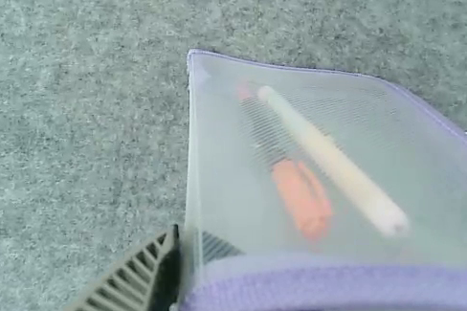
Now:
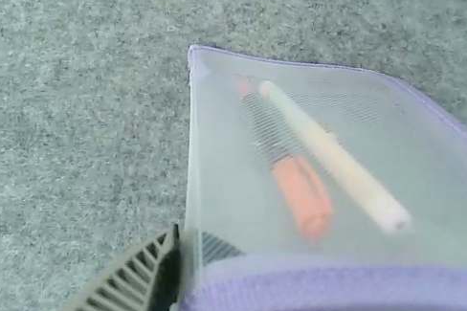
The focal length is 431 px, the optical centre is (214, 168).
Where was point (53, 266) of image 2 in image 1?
[53, 269]
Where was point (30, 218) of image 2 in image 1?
[30, 221]
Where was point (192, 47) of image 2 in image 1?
[191, 51]
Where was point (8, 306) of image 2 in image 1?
[8, 309]
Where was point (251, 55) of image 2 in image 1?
[249, 59]
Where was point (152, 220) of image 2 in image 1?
[151, 223]
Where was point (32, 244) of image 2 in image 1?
[32, 247]
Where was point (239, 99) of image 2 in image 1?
[238, 102]
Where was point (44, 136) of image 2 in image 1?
[44, 140]
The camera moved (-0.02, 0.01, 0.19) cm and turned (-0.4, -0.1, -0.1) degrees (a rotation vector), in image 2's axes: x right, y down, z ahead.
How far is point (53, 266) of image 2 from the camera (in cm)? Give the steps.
Same point in image 1: (53, 269)
Lens distortion: small
With the camera's turn undone = (53, 269) rotated by (0.4, 0.1, 0.1) degrees = (54, 265)
Shift in x = 54 − 53 = 1 px, too small to triangulate
Depth ≈ 25.7 cm
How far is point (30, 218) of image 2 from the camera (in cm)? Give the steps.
Same point in image 1: (30, 221)
Lens distortion: small
With the camera's turn undone = (30, 221) rotated by (0.4, 0.1, 0.1) degrees = (31, 218)
Shift in x = 31 − 30 = 1 px, too small to triangulate
Depth ≈ 26.0 cm
